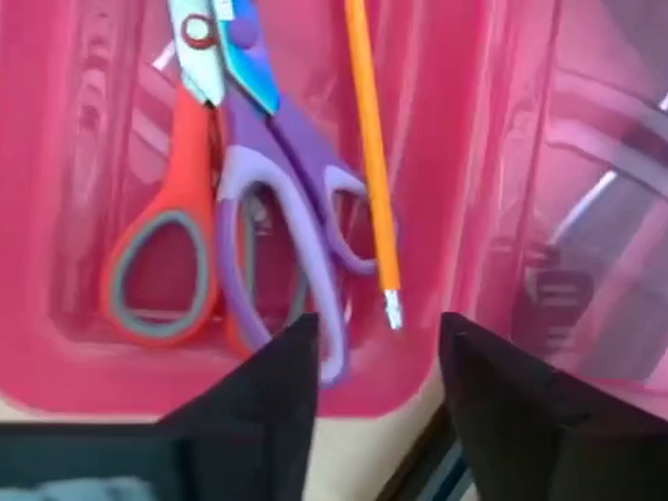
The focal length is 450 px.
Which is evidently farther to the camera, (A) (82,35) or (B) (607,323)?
(B) (607,323)

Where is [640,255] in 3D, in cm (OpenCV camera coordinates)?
(15.6, 0.2, 22.6)

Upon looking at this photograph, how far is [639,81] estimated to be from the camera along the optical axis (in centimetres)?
21.5

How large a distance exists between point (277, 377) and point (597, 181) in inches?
8.03

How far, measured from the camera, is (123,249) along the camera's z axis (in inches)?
5.95

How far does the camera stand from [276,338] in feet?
0.291

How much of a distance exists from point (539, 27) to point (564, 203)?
79 mm

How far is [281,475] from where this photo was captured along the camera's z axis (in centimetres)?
6.5

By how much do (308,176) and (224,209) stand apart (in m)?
0.032

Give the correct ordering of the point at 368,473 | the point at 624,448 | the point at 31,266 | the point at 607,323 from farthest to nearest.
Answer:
the point at 607,323 > the point at 368,473 > the point at 31,266 > the point at 624,448

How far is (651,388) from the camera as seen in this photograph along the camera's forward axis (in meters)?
0.241

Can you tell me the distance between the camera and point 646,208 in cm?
22.4

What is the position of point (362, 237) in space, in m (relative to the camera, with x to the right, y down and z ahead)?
(0.011, -0.005, 0.181)

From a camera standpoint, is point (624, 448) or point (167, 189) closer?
point (624, 448)

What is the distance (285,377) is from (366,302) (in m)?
0.112

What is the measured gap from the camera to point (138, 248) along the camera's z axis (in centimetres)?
15.4

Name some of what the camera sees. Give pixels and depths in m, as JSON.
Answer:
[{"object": "orange pencil", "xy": [372, 153], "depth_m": 0.170}]

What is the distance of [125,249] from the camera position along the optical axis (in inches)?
5.95
